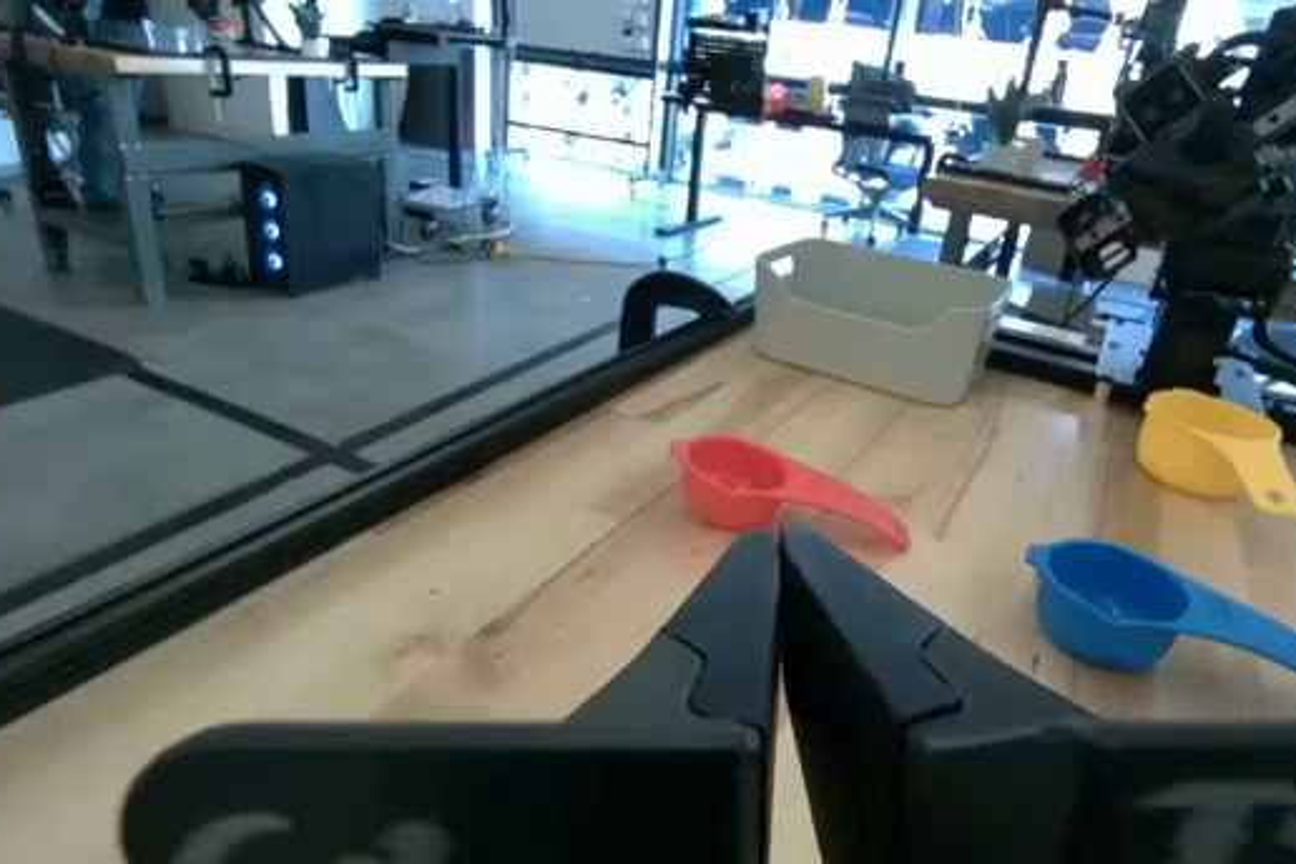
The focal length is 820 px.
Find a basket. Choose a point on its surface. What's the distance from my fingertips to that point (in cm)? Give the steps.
Where the fingertips would meet: at (774, 563), depth: about 11.0 cm
Basket: at (877, 332), depth: about 63.6 cm
Forward = object depth - fingertip depth = 63.6 - 11.0 = 52.6 cm
Right of the fingertips: about 13.0 cm
Down from the fingertips: about -8.8 cm
Distance = sqrt(forward^2 + right^2 + down^2) = sqrt(52.6^2 + 13.0^2 + (-8.8)^2) = 54.9 cm
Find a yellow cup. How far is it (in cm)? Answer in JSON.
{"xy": [1206, 440], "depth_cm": 51.1}
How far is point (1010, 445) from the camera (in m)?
0.590
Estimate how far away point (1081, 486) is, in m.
0.539
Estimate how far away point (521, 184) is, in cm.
516.9
